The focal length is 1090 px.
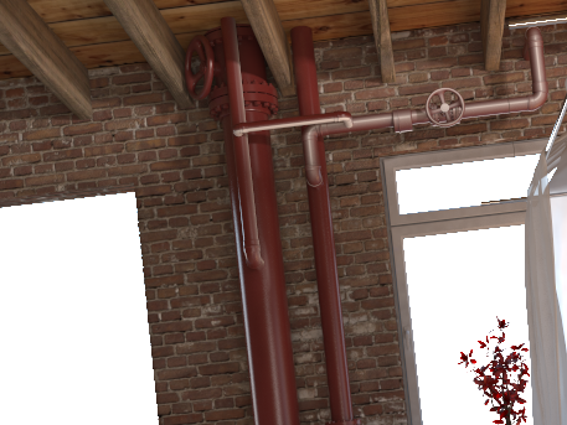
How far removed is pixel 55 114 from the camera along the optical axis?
6685 millimetres

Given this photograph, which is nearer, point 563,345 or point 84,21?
point 563,345

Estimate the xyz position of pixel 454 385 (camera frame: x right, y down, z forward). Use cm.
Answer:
(97, 98, 614)

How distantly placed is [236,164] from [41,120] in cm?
135

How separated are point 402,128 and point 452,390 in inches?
59.0

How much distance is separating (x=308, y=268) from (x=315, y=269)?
22cm

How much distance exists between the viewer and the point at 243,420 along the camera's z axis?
6190mm

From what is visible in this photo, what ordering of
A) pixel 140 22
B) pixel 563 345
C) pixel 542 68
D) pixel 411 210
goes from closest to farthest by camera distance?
pixel 563 345 < pixel 140 22 < pixel 542 68 < pixel 411 210

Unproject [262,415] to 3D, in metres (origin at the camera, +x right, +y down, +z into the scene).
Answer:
(-0.12, 1.09, 5.88)

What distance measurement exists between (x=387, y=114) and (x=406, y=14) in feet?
2.06

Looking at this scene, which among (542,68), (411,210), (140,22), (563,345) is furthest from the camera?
(411,210)

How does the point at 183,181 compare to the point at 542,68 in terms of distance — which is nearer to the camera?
the point at 542,68

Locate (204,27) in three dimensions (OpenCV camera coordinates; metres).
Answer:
(-0.42, -0.98, 6.25)

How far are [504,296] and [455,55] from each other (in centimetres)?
141

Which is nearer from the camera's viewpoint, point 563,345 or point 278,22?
point 563,345

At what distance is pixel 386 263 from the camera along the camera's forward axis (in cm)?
624

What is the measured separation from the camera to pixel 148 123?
6589 millimetres

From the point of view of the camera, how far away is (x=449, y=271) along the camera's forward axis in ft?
20.6

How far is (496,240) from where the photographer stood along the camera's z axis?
6.26 meters

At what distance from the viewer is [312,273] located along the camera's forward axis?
6290 millimetres

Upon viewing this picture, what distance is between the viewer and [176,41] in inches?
250

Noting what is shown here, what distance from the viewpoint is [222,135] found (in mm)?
6516

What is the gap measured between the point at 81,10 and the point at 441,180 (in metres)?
2.12
